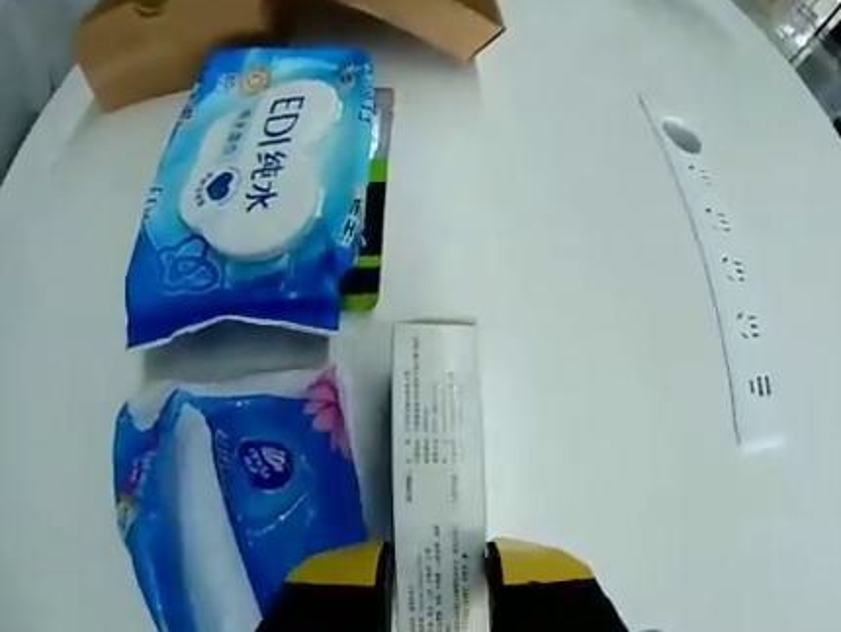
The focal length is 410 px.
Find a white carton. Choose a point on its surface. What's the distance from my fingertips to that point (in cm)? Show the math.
Where the fingertips would meet: at (473, 530), depth: about 12.8 cm
White carton: at (435, 384), depth: about 12.2 cm
Forward = object depth - fingertip depth = 12.2 - 12.8 = -0.6 cm
Right of the fingertips: about -1.3 cm
Down from the fingertips: about -4.9 cm
Distance = sqrt(forward^2 + right^2 + down^2) = sqrt((-0.6)^2 + (-1.3)^2 + (-4.9)^2) = 5.1 cm
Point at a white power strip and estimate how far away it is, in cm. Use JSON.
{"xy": [718, 227], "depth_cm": 24.3}
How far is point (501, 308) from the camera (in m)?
0.200
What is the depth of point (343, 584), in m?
0.086
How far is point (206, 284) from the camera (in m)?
0.149
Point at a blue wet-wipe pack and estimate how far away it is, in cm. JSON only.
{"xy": [253, 214], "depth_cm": 15.4}
